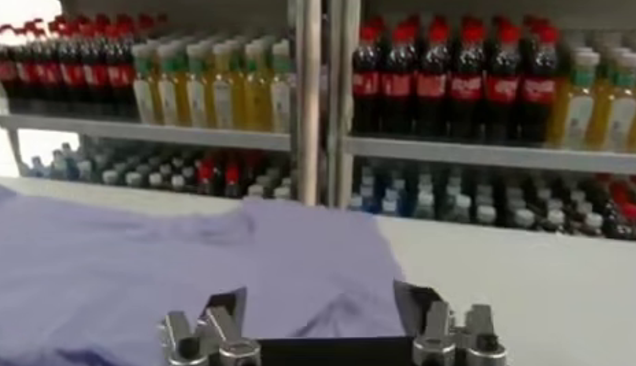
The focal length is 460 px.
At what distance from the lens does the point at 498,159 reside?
0.952 metres

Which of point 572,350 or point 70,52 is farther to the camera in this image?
point 70,52

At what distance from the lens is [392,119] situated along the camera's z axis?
1011 millimetres

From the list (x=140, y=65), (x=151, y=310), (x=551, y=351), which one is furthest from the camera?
(x=140, y=65)

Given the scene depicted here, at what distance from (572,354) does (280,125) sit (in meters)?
0.829

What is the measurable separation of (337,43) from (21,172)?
40.18 inches

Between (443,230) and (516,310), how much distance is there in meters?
0.133

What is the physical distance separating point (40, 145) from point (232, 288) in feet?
6.918

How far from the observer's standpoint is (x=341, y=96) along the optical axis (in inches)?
40.10

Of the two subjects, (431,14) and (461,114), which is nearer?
(461,114)

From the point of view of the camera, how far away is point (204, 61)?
108.0 centimetres

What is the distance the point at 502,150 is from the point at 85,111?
1032 mm

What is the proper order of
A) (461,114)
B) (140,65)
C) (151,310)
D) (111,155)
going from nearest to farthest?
(151,310)
(461,114)
(140,65)
(111,155)

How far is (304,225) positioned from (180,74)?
2.473ft

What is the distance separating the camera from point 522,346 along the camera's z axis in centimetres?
32.9

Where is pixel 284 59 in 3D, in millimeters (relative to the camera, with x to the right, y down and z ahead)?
(-75, -274, 1023)

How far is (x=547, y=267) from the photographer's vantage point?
421mm

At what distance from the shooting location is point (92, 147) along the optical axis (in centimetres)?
139.3

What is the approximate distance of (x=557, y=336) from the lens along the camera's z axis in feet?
1.105

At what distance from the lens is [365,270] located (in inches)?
16.28

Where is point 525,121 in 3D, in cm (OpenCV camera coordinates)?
(42.8, -12.7, 94.6)

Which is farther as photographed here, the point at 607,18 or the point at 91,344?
the point at 607,18

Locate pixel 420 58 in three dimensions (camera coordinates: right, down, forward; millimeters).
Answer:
(216, -264, 979)
